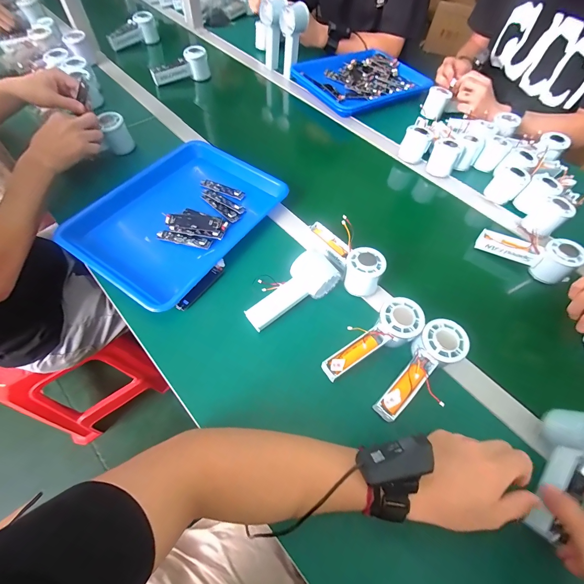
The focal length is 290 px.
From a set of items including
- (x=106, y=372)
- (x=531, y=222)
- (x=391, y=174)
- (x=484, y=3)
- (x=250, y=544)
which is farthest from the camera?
(x=106, y=372)

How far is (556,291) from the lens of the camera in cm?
51.6

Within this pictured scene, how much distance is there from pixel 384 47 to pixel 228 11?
0.582 meters

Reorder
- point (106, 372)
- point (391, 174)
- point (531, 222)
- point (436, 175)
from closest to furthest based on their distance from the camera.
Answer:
1. point (531, 222)
2. point (436, 175)
3. point (391, 174)
4. point (106, 372)

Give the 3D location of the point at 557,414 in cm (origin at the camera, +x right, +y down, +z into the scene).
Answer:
(33.0, 15.3, 36.4)

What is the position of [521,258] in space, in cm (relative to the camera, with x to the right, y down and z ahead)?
(40.8, -5.9, 52.0)

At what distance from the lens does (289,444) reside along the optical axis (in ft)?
1.060

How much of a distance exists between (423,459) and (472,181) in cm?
64.5

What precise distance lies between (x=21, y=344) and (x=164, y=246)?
0.381 meters

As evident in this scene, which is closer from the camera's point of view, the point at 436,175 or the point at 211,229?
the point at 211,229

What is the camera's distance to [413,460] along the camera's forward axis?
11.01 inches

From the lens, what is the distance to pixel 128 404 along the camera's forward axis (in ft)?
3.384

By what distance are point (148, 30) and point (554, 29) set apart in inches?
44.62

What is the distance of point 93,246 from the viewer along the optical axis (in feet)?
1.791

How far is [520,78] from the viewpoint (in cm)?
82.8

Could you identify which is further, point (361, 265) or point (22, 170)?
point (22, 170)

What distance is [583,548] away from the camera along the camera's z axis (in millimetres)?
268

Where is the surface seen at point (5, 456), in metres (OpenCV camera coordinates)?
(-1.396, 0.799, 1.426)

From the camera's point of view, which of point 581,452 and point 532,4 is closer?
point 581,452

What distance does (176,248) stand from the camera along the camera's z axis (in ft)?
1.648

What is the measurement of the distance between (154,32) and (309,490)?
1.287m

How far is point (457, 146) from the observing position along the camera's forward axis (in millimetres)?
606

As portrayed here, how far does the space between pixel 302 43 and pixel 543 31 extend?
2.150 feet
